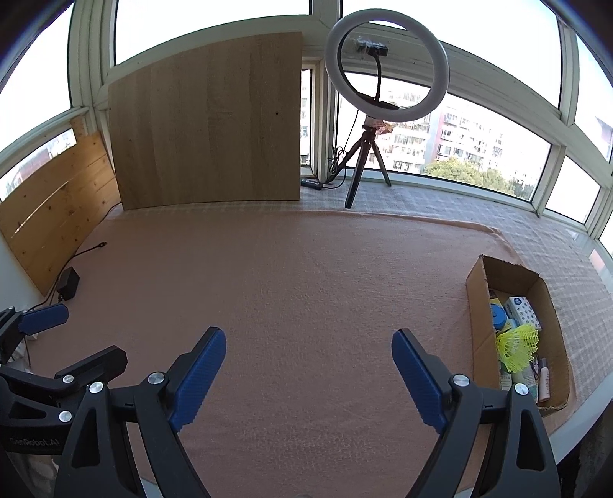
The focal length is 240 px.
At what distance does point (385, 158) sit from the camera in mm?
622

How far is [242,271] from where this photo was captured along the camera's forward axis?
38.3cm

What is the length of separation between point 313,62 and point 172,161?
42.2 cm

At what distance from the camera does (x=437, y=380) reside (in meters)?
0.068

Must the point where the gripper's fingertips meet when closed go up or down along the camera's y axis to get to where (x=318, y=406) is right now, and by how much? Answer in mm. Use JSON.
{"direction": "down", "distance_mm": 123}

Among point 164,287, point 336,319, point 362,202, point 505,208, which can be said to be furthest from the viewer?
point 505,208

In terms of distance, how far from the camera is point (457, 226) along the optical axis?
1.597ft

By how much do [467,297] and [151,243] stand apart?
2.093 feet

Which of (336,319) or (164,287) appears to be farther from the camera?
(164,287)

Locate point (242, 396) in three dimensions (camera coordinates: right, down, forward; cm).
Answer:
(-7.7, 15.3, 24.0)

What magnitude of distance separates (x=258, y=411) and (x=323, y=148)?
1.869 feet

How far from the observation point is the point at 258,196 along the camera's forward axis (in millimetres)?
541

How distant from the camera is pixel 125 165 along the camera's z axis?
1.565ft

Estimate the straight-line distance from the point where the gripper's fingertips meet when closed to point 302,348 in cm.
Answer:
17.4

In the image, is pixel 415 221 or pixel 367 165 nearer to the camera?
pixel 415 221

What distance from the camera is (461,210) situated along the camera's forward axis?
552mm

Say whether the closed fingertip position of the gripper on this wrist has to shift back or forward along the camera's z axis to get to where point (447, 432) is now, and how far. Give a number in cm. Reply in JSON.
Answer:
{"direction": "back", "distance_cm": 8.4}

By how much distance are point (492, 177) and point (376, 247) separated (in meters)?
0.618

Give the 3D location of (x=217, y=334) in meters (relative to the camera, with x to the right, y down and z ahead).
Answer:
(-0.043, 0.033, 0.104)

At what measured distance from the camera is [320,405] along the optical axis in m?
0.236

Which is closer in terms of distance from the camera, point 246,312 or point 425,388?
point 425,388

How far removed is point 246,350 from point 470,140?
81.5 centimetres

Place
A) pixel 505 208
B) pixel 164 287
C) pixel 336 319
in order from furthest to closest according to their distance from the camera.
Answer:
pixel 505 208 → pixel 164 287 → pixel 336 319

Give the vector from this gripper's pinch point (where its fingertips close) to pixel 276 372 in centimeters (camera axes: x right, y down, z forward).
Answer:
(-3.9, 9.2, 13.5)

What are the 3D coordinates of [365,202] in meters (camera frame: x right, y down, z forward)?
(0.141, -0.155, 0.549)

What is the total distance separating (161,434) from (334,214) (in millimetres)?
493

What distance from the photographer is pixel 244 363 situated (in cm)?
27.1
